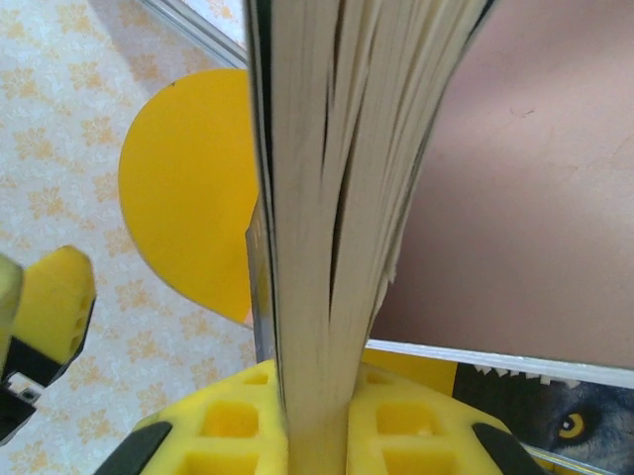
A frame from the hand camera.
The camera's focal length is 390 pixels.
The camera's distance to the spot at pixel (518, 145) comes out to 13.4 centimeters.
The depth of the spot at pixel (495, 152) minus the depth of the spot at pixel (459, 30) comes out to 9.5 centimeters.
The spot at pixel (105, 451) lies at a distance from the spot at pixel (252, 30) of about 78.8 centimeters.
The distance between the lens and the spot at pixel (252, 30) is 4.2 centimeters.
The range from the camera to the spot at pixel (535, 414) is 29.9 centimeters.
